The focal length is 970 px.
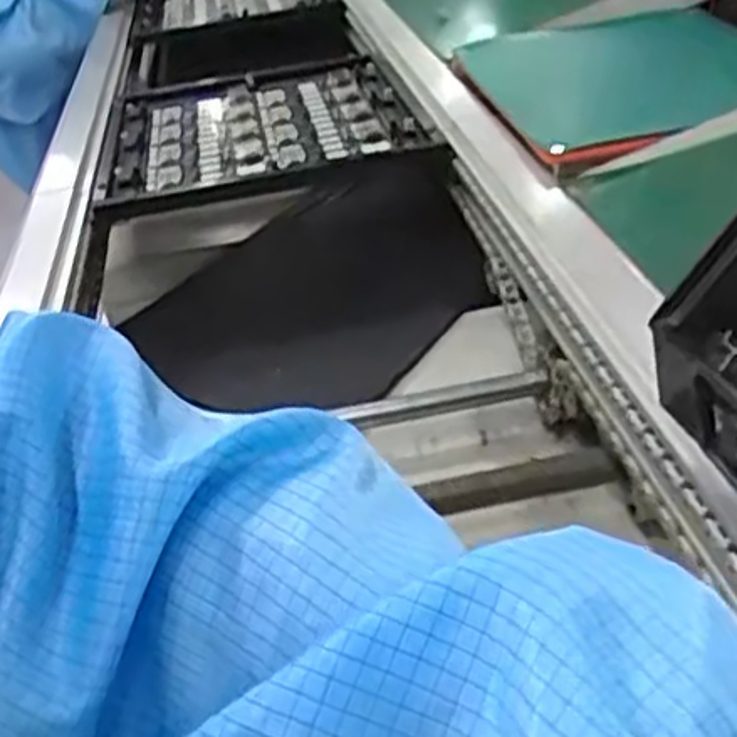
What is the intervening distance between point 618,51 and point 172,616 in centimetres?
80.4

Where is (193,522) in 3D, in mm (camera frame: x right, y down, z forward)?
(-48, 42, 268)

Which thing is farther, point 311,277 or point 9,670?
point 311,277

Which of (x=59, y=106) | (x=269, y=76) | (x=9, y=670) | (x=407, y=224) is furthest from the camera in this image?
(x=59, y=106)

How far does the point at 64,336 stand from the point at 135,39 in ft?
3.731

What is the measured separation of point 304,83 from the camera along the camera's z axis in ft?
3.112

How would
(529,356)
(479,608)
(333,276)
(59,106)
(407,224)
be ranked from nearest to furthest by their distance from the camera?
(479,608) → (529,356) → (407,224) → (333,276) → (59,106)

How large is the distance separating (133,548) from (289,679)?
6.2 centimetres

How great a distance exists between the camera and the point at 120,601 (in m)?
0.251

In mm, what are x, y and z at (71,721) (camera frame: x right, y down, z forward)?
(-75, 89, 247)

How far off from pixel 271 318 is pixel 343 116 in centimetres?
21.0

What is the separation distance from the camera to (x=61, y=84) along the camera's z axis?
54.01 inches

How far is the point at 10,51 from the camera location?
1.359 m

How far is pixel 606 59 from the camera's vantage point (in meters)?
0.932

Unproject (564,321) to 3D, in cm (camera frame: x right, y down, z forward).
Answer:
(10.6, -2.6, 52.2)

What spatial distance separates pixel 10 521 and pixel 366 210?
613 mm

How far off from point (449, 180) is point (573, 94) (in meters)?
0.311

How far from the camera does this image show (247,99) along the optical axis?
3.097 feet

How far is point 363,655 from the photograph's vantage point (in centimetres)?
21.3

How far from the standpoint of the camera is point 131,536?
25.4 cm

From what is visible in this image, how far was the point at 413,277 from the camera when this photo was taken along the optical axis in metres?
0.819

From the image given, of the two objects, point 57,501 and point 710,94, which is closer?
point 57,501
